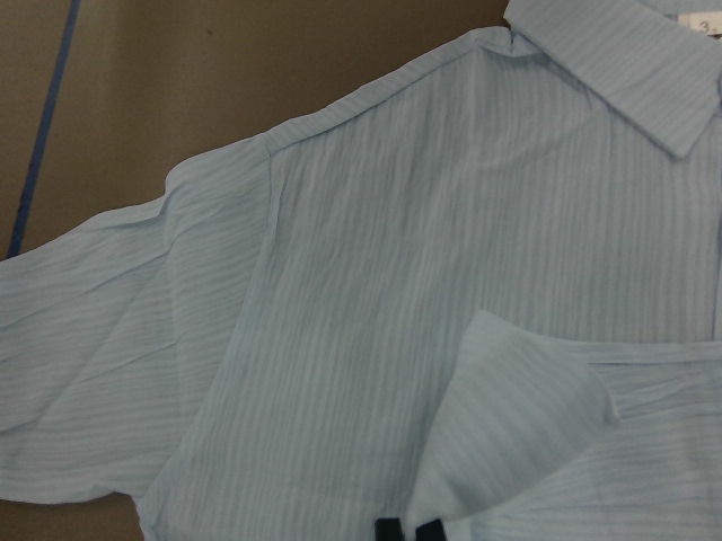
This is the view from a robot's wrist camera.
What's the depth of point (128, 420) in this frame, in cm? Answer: 30.4
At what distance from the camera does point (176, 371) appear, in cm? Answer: 30.2
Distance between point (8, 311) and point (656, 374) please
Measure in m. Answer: 0.381
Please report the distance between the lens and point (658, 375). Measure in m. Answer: 0.238
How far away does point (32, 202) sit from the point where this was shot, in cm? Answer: 35.8
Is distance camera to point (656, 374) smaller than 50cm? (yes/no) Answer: yes
